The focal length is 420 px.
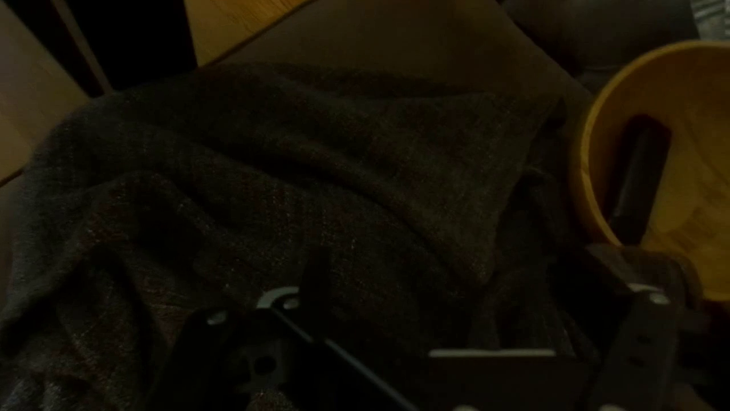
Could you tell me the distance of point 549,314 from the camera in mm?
370

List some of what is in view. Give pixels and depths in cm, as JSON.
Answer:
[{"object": "wooden bowl", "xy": [704, 176], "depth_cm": 53.6}]

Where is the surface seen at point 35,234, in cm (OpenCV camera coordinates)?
(-27.5, 2.1, 34.7)

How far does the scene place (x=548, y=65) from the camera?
1.920ft

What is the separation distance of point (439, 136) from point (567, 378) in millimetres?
385

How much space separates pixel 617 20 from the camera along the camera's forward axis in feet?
1.779

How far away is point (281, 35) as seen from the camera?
0.520 metres

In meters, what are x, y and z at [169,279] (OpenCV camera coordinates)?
(-0.152, 0.055, 0.321)

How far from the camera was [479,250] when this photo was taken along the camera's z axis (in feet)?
1.292

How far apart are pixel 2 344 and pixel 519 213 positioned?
0.481 metres

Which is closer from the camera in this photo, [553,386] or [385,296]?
[553,386]

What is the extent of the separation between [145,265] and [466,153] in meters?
0.327

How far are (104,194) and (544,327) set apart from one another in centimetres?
38.4

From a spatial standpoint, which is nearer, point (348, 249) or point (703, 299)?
point (348, 249)

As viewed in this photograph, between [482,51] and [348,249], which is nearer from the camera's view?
[348,249]

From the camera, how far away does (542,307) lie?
1.241 ft

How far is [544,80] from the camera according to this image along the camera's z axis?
57.2 centimetres

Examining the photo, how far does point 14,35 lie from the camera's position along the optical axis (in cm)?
111.1
